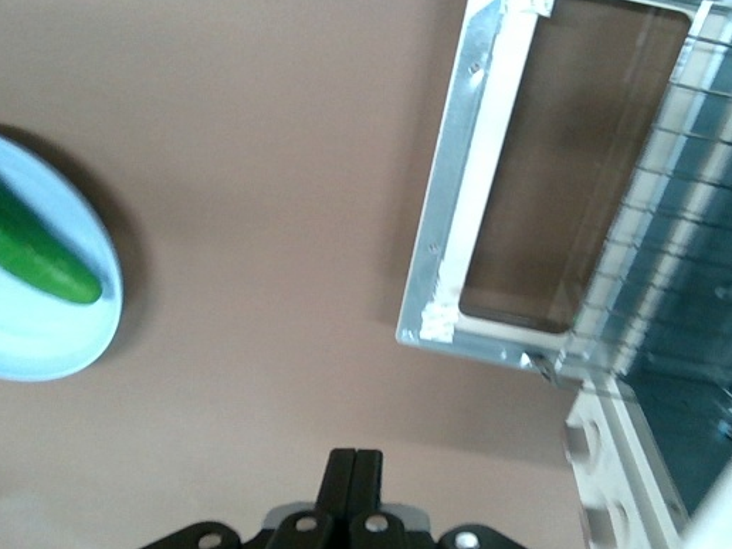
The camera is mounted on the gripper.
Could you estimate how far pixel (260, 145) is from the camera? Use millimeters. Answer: Depth: 398 mm.
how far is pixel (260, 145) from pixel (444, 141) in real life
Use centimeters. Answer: Best guess: 13.5 cm.
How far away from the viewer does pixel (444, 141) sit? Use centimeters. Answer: 34.9 cm or so.
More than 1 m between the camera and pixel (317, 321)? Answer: no
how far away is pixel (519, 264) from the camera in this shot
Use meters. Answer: I'd say 0.420 m.
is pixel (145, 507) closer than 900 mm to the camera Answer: yes
